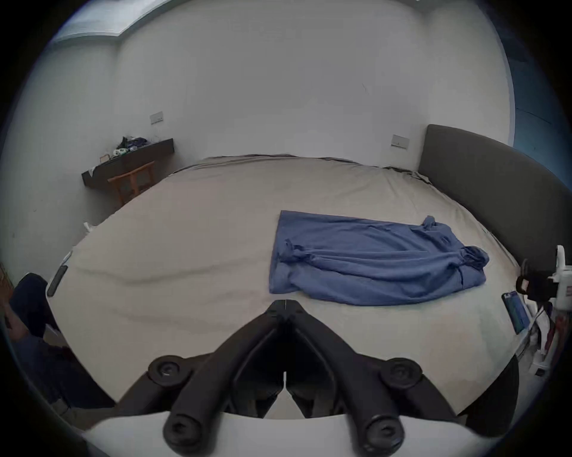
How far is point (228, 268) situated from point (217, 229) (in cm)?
15.7

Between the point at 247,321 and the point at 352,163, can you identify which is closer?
the point at 247,321

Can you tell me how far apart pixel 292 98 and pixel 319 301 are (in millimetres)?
1333

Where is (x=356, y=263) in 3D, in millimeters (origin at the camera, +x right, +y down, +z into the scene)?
(155, 76, 348)

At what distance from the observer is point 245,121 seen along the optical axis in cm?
114.4

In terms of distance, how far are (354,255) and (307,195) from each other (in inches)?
13.54

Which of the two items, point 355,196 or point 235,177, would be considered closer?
point 355,196

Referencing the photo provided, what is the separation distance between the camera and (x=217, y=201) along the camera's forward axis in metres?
0.596

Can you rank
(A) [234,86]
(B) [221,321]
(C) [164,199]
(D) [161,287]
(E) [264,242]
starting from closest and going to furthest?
(B) [221,321], (D) [161,287], (E) [264,242], (C) [164,199], (A) [234,86]

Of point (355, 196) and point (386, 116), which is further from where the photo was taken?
point (386, 116)

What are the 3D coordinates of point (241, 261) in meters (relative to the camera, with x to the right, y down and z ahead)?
(-0.096, 0.070, 0.352)

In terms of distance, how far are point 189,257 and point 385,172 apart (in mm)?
1329

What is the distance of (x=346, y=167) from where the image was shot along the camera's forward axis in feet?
3.511

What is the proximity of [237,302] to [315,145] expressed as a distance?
1286 millimetres

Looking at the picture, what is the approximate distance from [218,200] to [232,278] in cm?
38.8

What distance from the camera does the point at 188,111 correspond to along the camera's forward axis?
106.8 centimetres

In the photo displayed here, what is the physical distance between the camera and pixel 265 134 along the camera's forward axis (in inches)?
47.53

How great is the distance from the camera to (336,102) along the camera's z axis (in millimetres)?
1009

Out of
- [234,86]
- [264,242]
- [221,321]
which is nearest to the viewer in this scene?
[221,321]

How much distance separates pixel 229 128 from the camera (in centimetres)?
118.0

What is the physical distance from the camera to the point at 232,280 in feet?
1.016

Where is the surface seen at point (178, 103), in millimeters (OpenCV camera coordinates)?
(-952, -1107, 1015)

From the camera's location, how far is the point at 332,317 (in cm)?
25.3
